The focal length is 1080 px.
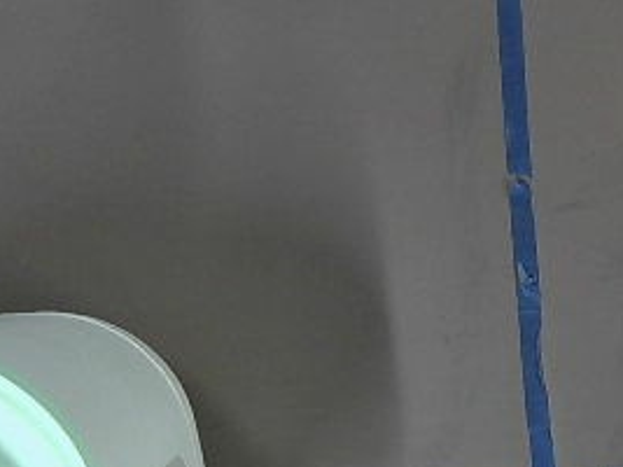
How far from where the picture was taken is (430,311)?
460mm

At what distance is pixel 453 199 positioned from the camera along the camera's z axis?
0.457m

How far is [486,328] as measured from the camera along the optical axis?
17.98 inches

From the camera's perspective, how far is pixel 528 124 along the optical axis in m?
0.451

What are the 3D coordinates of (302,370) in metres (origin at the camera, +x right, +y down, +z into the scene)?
(-0.004, 0.059, 0.469)

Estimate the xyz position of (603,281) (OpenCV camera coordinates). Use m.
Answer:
(0.124, 0.020, 0.448)

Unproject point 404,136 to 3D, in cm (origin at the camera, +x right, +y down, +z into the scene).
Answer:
(4.0, -4.1, 45.9)

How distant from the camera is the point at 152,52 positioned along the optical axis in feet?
1.553

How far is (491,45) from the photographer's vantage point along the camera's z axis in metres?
0.452

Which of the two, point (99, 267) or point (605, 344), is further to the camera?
point (99, 267)

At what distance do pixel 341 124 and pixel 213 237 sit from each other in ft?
0.240

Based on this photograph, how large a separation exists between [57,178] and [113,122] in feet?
0.113

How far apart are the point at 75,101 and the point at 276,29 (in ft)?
0.299

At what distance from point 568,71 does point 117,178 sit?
19.6cm

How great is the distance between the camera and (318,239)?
1.528 feet

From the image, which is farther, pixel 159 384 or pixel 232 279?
pixel 232 279

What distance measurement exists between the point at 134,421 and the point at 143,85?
160mm

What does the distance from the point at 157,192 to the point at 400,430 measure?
0.479ft

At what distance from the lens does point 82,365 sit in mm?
373

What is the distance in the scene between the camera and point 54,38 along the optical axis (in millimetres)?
480
